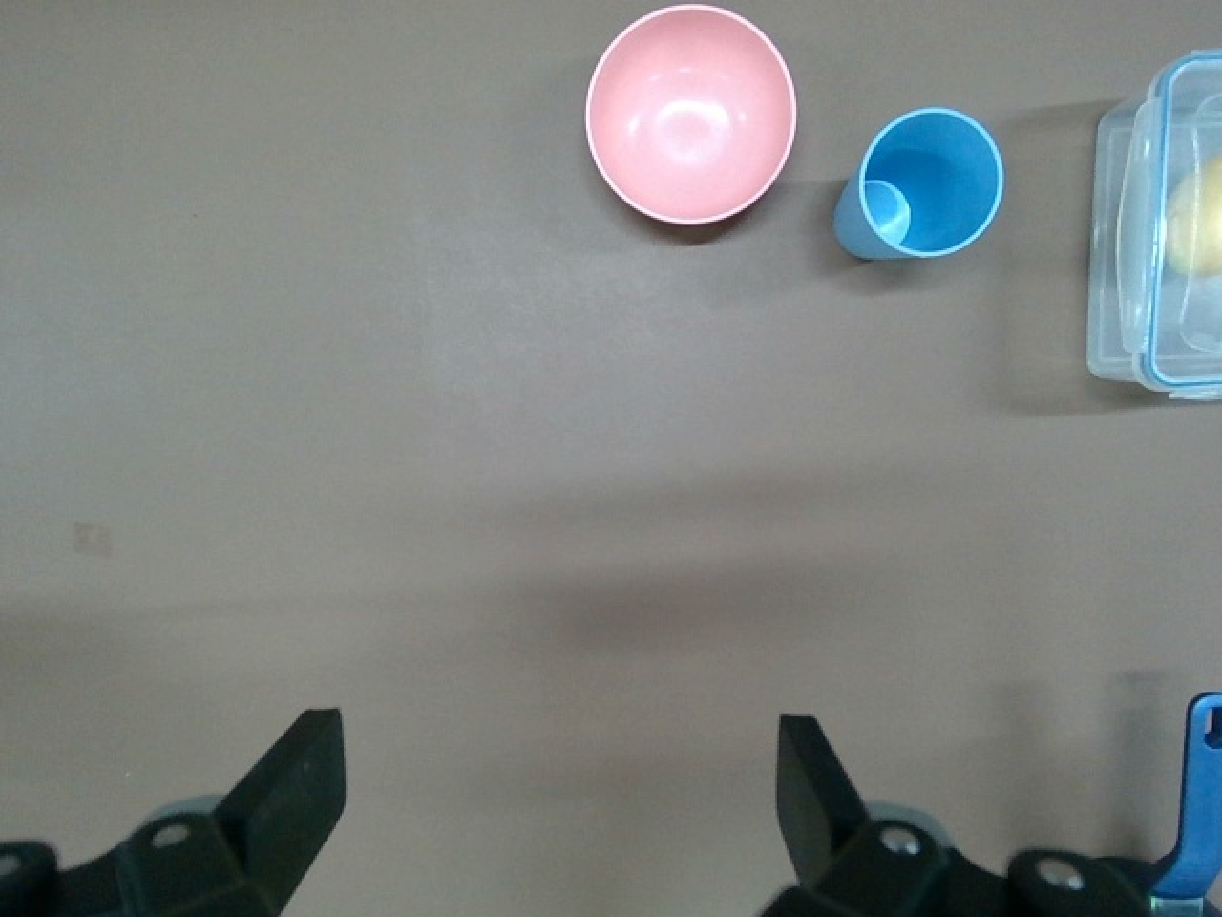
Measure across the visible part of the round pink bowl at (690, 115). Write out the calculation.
Physical size ≈ 13.6 cm
Opposite edges: (585, 114), (795, 114)
Apparent size = 795 − 585 = 210 px
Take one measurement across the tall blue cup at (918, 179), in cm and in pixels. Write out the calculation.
Physical size ≈ 9.6 cm
Opposite edges: (918, 109), (918, 258)
Apparent size = 258 − 109 = 149 px
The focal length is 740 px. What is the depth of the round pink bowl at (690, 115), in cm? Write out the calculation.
Depth = focal length × physical size / apparent size = 740 × 13.6 / 210 = 47.9 cm
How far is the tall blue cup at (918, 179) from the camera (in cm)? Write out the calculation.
Depth = focal length × physical size / apparent size = 740 × 9.6 / 149 = 47.7 cm
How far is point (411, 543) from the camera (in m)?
0.56
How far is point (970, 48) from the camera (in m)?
0.51
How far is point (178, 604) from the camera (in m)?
0.57
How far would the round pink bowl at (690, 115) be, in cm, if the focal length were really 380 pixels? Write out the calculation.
Depth = focal length × physical size / apparent size = 380 × 13.6 / 210 = 24.6 cm
